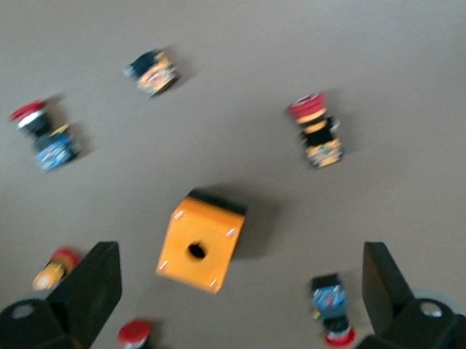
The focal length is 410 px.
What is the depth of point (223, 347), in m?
0.53
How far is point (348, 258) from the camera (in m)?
0.49
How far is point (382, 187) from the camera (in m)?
0.47
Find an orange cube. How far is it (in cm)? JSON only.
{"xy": [201, 241], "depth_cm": 43.4}
